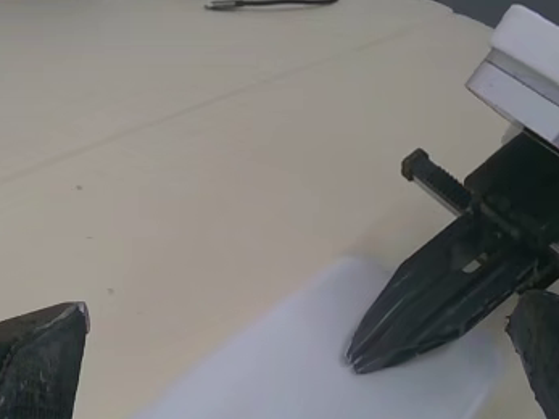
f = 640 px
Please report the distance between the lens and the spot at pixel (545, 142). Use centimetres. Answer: 19.9 cm
